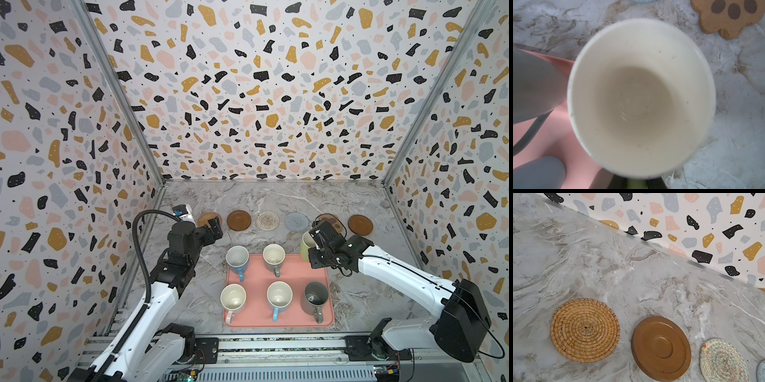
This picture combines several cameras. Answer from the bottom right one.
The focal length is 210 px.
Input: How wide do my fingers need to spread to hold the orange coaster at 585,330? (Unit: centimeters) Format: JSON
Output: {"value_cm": 11}
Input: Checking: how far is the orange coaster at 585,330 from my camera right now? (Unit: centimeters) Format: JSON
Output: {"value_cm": 34}
